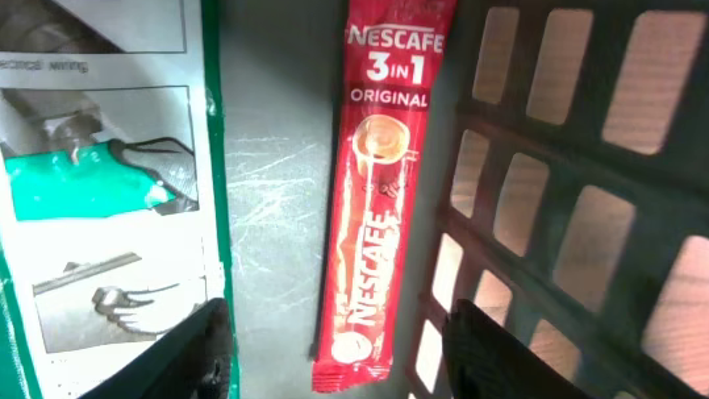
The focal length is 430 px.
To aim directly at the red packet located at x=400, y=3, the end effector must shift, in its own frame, up.
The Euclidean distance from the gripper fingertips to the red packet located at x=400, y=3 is 9 cm.
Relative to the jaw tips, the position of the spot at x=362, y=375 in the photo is lower.
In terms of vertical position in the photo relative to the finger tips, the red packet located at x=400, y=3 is further up.
